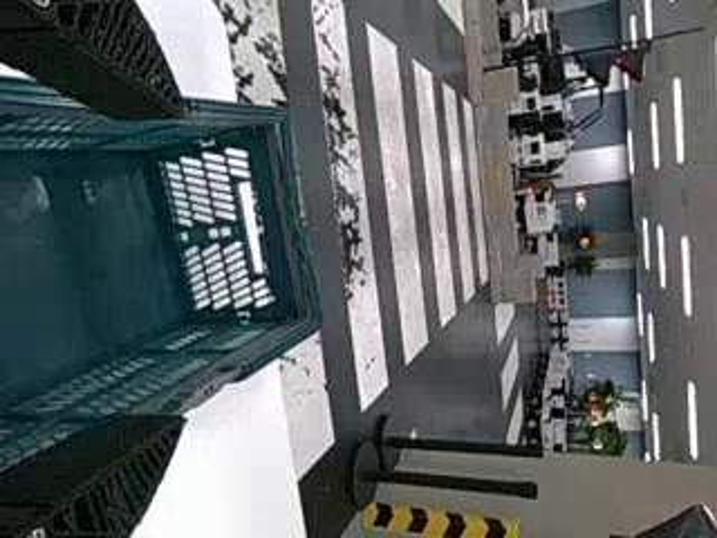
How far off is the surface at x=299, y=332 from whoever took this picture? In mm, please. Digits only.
427

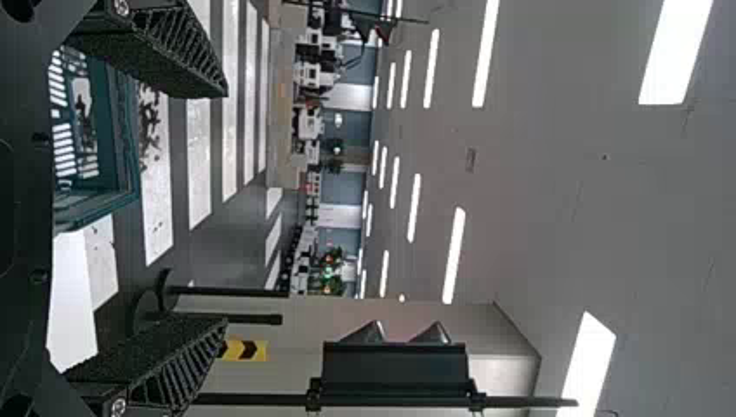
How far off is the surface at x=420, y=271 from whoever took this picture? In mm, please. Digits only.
6048

